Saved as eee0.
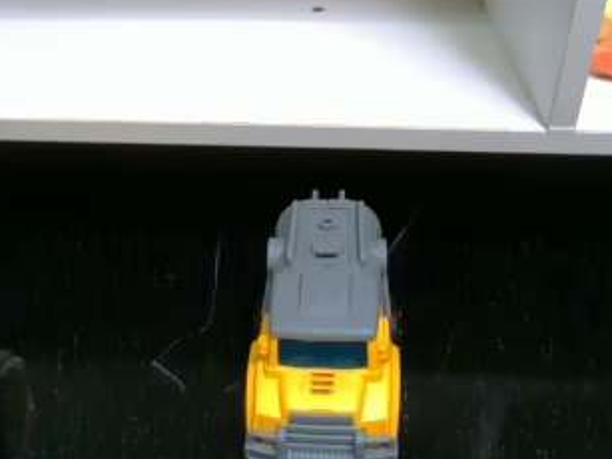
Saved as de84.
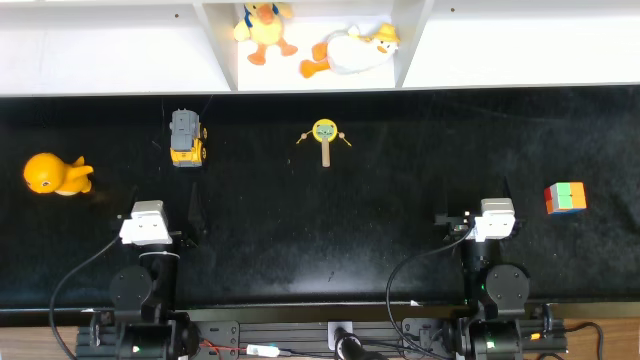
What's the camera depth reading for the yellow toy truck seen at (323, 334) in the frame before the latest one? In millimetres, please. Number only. 228
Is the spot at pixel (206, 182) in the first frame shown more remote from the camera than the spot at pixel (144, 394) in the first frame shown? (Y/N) Y
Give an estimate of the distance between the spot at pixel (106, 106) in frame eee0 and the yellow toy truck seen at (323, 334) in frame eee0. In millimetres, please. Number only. 164
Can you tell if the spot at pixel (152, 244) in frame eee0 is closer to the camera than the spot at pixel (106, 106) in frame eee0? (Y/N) N
